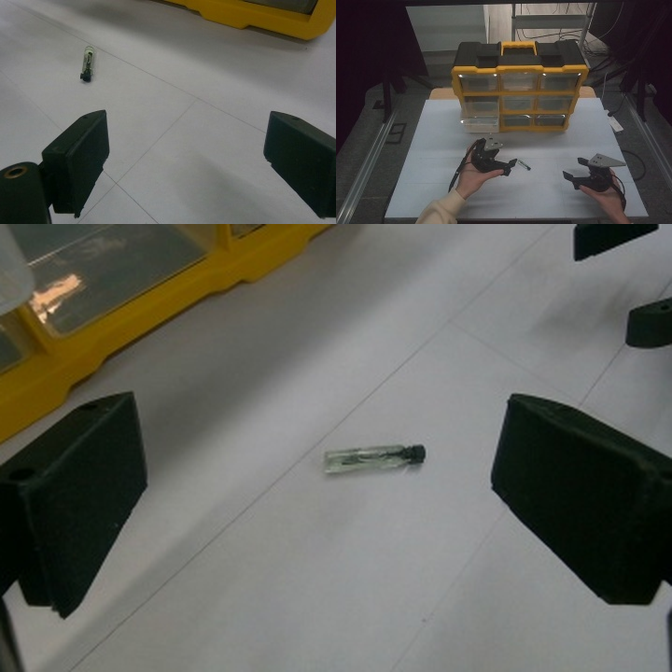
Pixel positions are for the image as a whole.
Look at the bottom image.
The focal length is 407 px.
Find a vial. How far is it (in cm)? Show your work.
Location: (374, 456)
Edge pixels: (323, 462), (424, 454)
Apparent size = √((424 − 323)² + (462 − 454)²) = 101 px
Physical size ≈ 5.1 cm
Distance = focal length × physical size / apparent size = 407 × 5.1 / 101 = 20.6 cm
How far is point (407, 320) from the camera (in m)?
0.265
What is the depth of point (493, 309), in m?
0.275
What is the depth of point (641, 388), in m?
0.248
